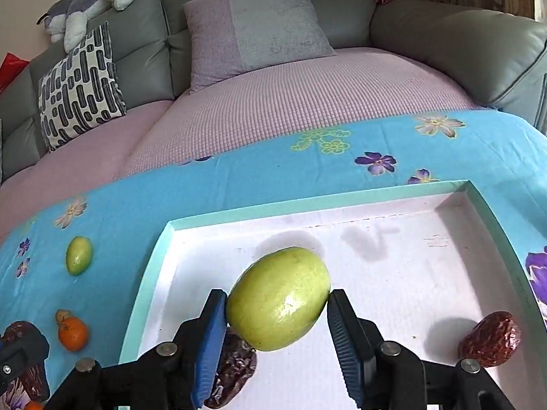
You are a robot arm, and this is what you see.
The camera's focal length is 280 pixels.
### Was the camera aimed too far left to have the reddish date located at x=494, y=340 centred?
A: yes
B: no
A

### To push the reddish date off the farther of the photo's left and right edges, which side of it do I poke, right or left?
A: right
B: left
A

